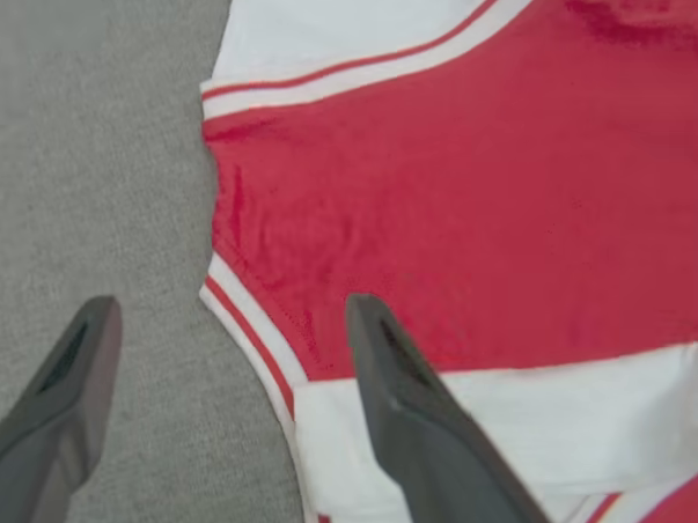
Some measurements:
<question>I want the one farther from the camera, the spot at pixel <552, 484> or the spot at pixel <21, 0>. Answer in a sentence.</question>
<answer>Looking at the spot at pixel <552, 484> and the spot at pixel <21, 0>, the one further back is the spot at pixel <21, 0>.</answer>
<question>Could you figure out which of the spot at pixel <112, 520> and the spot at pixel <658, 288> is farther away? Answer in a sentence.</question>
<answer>Of the spot at pixel <112, 520> and the spot at pixel <658, 288>, the more remote from the camera is the spot at pixel <658, 288>.</answer>
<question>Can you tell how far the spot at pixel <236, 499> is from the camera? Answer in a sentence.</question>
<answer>Along the camera's viewing axis, the spot at pixel <236, 499> is 18.4 cm out.</answer>
